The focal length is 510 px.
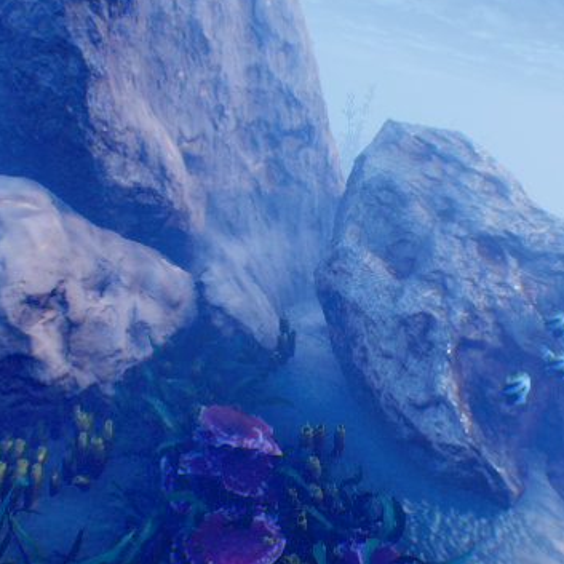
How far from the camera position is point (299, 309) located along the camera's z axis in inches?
404

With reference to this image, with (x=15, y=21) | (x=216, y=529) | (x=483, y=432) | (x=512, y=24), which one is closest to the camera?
(x=216, y=529)

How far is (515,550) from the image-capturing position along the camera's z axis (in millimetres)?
6177

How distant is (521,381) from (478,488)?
1583mm

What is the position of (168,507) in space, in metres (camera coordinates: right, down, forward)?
(-1.23, 2.53, 6.10)

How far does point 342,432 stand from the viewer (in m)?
6.47

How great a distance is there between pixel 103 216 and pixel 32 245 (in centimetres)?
149

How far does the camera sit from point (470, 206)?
962 cm

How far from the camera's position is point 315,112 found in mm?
11551

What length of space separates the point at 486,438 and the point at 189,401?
434 centimetres

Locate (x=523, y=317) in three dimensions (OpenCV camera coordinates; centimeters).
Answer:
(419, 61, 841)

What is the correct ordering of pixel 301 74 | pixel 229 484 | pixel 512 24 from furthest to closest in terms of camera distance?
pixel 512 24 → pixel 301 74 → pixel 229 484

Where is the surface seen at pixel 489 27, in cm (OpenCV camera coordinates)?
(1266, -1543, 2905)

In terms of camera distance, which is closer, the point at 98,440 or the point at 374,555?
the point at 374,555

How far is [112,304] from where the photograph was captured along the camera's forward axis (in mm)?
7005

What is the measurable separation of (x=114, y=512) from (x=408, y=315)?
468 cm

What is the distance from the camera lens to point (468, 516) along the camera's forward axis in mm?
6465

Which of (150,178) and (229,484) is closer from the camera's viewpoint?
(229,484)

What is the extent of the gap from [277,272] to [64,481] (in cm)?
540

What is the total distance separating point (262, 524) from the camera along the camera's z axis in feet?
17.1

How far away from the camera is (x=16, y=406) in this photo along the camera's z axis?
6250mm

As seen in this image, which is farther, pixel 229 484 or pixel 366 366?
pixel 366 366

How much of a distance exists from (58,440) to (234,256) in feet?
12.9
